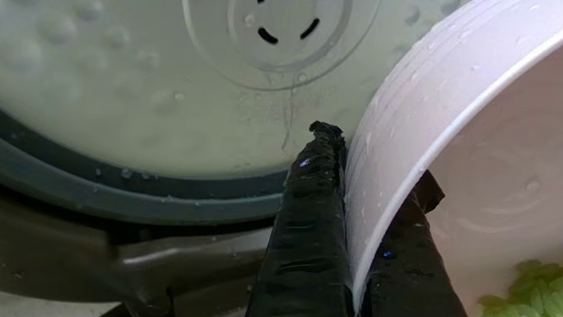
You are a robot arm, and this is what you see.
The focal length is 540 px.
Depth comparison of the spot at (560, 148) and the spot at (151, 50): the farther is the spot at (151, 50).
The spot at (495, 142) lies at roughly 16 centimetres from the camera.
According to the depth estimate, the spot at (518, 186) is 17 centimetres from the camera.
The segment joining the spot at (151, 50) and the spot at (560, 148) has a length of 15 centimetres.
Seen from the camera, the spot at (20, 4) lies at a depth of 18 centimetres.
